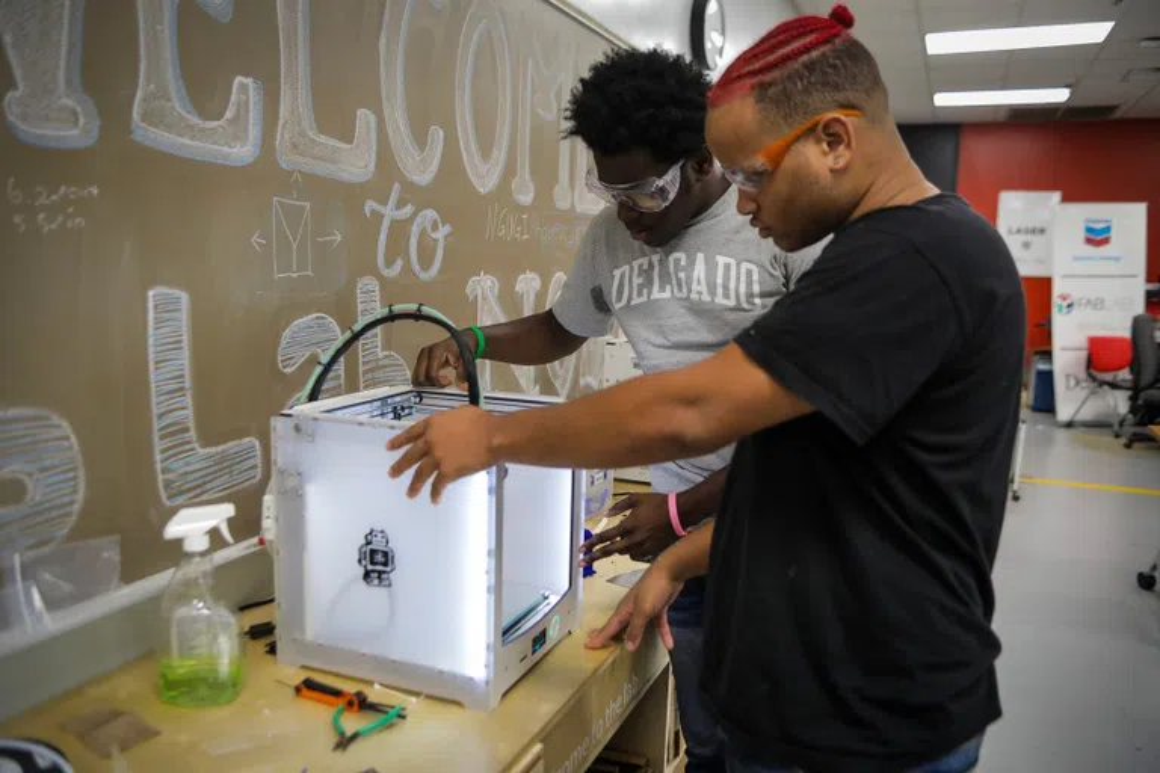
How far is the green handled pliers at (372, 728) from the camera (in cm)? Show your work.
Opposite edges: (331, 718), (404, 717)
Real span across the line of sight ≈ 8.8 cm
Span in the image = √((404 - 331)² + (718 - 717)²) = 73 px
Focal length ≈ 830 px
Distance from the camera = focal length · real span / span in the image = 830 · 8.8 / 73 = 100.1 cm
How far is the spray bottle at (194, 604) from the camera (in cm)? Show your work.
Opposite edges: (201, 505), (201, 706)
Real span across the line of sight ≈ 26.6 cm
Span in the image = 706 - 505 = 201 px
Distance from the camera = focal length · real span / span in the image = 830 · 26.6 / 201 = 109.8 cm
